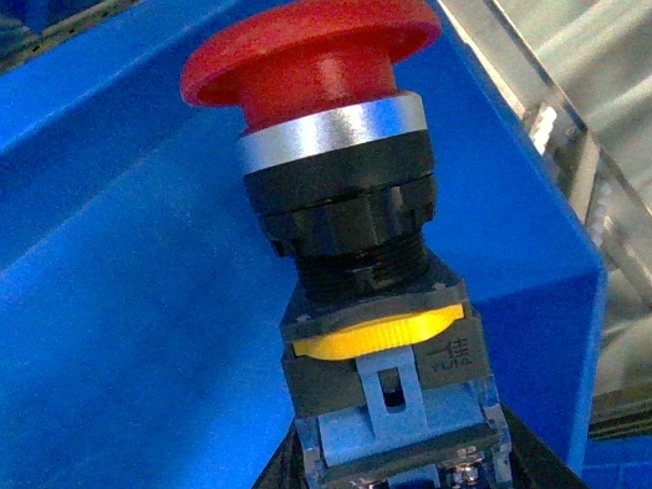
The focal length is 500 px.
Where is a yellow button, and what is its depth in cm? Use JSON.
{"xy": [397, 330], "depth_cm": 7.0}
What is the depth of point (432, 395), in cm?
7.8
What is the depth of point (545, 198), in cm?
40.6
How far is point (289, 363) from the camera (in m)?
0.076
